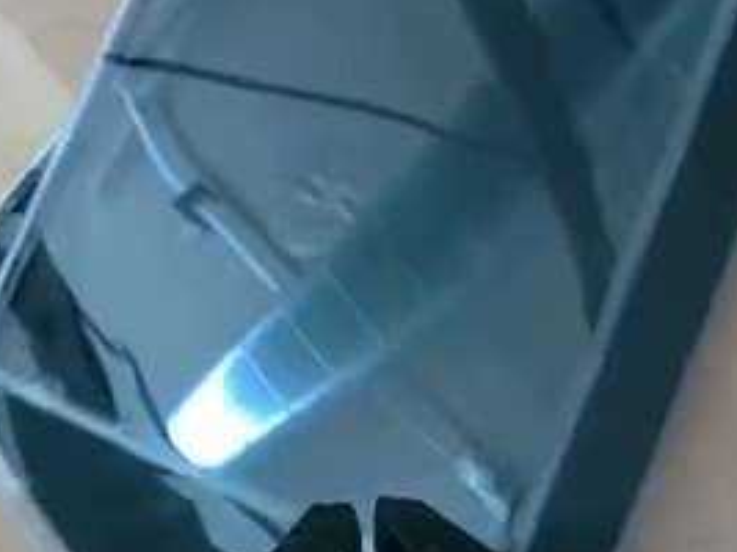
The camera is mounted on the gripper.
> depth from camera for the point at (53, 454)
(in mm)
178 millimetres
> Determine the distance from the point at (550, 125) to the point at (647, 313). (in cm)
3.7 centimetres
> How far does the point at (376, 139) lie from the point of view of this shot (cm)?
17.1 centimetres
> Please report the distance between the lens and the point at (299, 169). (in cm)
17.5 centimetres
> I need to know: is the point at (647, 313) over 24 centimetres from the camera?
No
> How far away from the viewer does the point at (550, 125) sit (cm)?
15.8 centimetres
